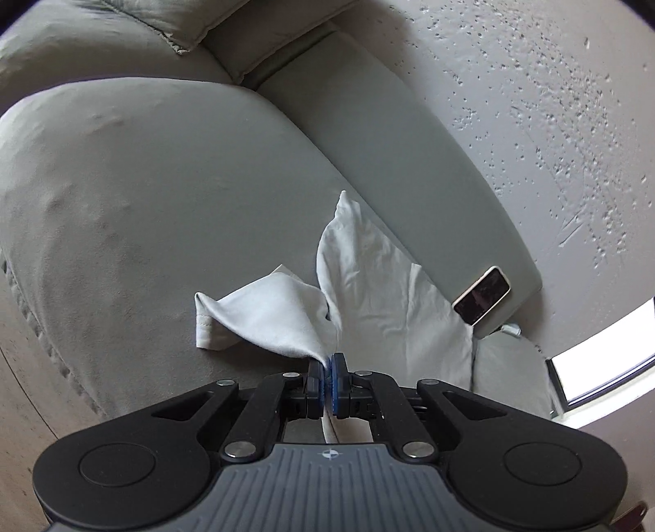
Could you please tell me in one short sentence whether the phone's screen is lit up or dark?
The phone's screen is dark.
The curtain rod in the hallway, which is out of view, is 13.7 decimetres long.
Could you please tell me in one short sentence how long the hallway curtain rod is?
The hallway curtain rod is 13.7 decimetres long.
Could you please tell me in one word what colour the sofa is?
Grey
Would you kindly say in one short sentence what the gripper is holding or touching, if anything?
The gripper is holding a piece of white fabric.
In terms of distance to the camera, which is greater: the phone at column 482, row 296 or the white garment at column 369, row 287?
The farther one is the phone.
